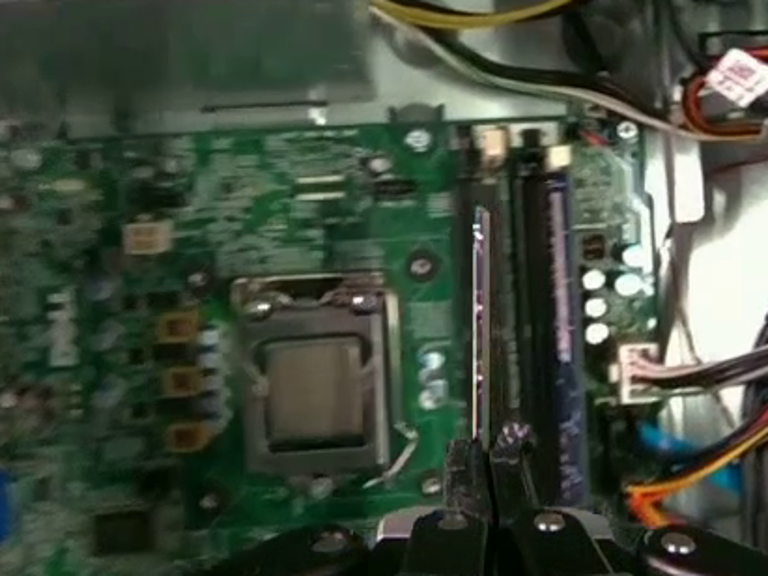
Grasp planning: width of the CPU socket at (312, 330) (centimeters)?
approximately 5 centimeters
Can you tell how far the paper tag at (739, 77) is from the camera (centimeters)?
approximately 19 centimeters
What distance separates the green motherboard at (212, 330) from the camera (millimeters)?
approximately 246 millimeters
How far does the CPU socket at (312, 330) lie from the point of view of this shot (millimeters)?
approximately 247 millimeters
